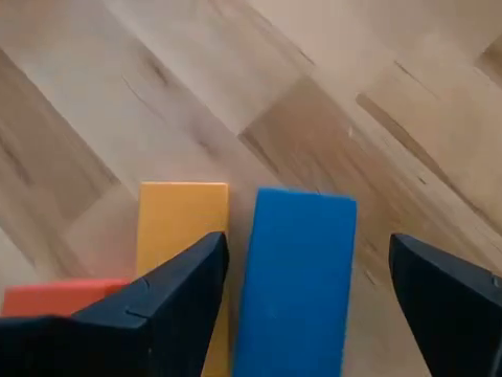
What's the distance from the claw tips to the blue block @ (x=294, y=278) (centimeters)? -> 1.7 cm
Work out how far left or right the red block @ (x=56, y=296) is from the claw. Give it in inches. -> left by 3.0 in
